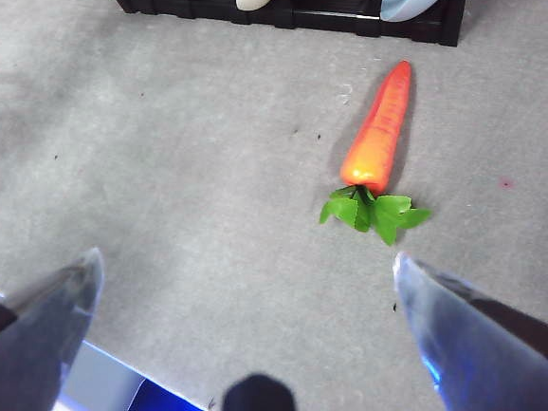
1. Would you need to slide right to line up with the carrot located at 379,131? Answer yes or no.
yes
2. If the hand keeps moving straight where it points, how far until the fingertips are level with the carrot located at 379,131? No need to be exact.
238 millimeters ahead.
